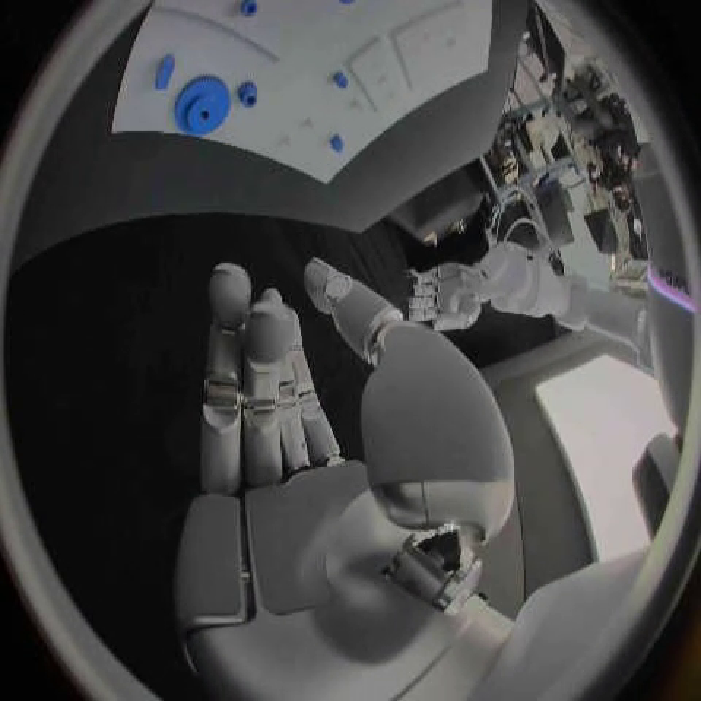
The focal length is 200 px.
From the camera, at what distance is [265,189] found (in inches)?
11.69

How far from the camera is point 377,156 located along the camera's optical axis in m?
0.360

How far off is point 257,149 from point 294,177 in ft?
0.369

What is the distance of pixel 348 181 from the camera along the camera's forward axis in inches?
16.20

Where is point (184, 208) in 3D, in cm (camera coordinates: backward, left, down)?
(-21.3, 24.8, -17.6)

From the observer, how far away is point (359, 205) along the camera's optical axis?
0.559m

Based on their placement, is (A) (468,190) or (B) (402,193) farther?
(A) (468,190)

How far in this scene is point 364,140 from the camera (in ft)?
0.951

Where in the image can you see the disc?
(202, 104)

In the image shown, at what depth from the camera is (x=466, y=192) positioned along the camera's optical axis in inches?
42.14

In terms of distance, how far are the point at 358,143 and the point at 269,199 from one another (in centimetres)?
19.3

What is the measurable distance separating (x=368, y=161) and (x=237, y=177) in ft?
0.943

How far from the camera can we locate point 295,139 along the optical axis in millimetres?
226

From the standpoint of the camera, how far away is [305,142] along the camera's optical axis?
0.240 meters

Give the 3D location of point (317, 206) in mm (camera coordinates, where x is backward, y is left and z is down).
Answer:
(-452, 69, -295)

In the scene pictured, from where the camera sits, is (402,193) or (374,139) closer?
(374,139)

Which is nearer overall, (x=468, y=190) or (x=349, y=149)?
(x=349, y=149)

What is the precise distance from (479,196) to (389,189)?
116.9cm
